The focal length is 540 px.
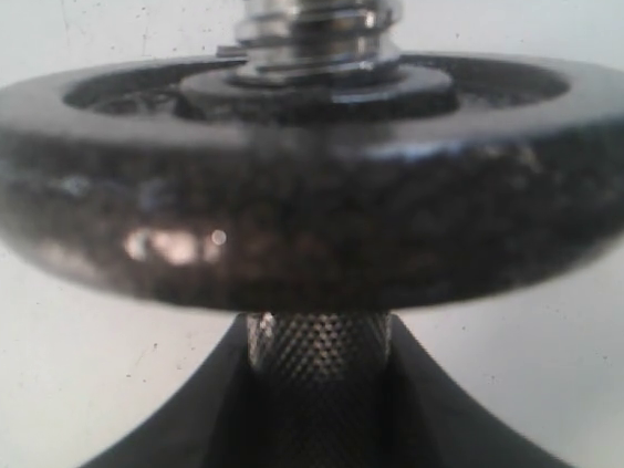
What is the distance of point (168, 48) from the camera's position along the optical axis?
0.506 ft

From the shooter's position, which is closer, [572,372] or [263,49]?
[263,49]

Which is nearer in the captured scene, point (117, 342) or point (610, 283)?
point (117, 342)

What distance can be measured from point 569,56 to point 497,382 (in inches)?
4.44

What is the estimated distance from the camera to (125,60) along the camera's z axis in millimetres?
153

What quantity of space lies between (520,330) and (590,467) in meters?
0.052

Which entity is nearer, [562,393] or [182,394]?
[182,394]

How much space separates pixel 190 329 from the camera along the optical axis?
16.2 cm

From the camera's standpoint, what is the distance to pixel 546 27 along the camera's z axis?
0.609ft

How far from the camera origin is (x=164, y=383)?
0.532 feet

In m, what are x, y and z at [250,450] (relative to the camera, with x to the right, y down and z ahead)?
(-0.010, 0.036, 0.092)

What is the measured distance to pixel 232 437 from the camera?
0.077 m

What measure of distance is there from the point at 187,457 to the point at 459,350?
0.430 feet

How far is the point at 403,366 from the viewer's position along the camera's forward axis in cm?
9.2

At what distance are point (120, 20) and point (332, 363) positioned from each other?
0.395ft

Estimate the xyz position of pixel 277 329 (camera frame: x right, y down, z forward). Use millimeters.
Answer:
(-5, 14, 83)

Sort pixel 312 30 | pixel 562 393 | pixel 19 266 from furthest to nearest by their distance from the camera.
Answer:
pixel 562 393 > pixel 19 266 > pixel 312 30

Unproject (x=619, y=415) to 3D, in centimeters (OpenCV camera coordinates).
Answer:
(10.3, 6.1, 18.9)

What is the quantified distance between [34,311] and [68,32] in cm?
8.0

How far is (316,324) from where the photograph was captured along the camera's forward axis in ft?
0.270

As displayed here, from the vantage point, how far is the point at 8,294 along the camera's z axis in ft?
0.519

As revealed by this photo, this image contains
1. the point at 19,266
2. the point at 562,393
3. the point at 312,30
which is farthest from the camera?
the point at 562,393

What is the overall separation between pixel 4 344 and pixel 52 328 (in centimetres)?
1.4
